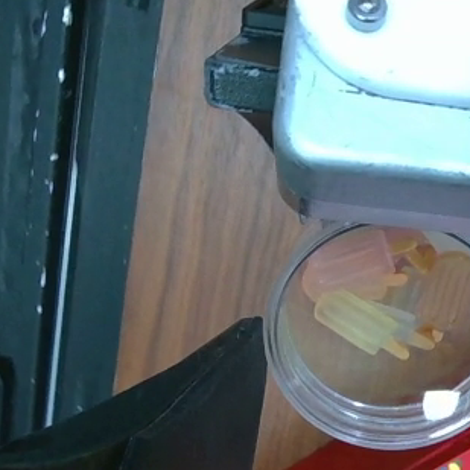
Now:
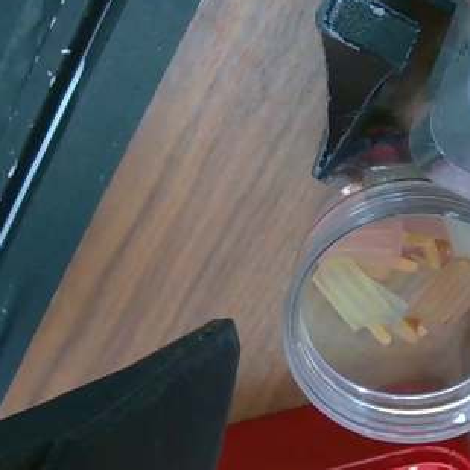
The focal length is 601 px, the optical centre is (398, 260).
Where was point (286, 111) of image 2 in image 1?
[262, 145]
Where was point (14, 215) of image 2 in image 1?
[61, 318]
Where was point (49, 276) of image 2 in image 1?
[107, 364]
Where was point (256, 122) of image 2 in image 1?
[238, 164]
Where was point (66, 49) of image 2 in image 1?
[53, 155]
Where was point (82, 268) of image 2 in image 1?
[131, 348]
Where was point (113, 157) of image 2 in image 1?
[127, 239]
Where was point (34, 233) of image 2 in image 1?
[82, 330]
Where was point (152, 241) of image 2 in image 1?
[183, 304]
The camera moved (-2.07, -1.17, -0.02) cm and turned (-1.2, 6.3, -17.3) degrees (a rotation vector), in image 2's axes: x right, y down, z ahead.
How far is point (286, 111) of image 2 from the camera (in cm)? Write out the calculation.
Match in image 1: (262, 145)
Lens distortion: small
With the camera's turn undone = (262, 145) rotated by (1.2, -6.3, 17.3) degrees = (235, 82)
Parallax in x = 235 - 286 = -51 px
Pixels from centre = 235 - 398 = -163 px
Depth = (focal length · move right - pixels from centre · move ahead) / parallax = (601 · (-2.07) - (-163) · (-0.02)) / (-51) = (-1244.07 - 3.26) / (-51) = -1247.33 / (-51) = 24.5 cm
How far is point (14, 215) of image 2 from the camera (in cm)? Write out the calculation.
Match in image 1: (61, 318)
Lens distortion: too large to triangulate
Depth ≈ 27.2 cm
